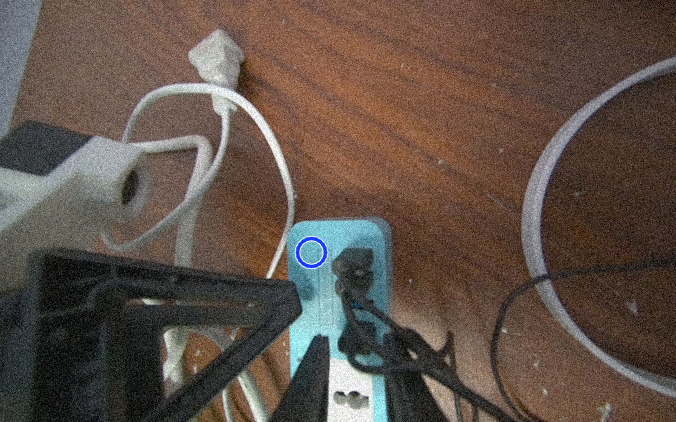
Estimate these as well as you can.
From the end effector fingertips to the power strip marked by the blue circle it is 4.1 centimeters.
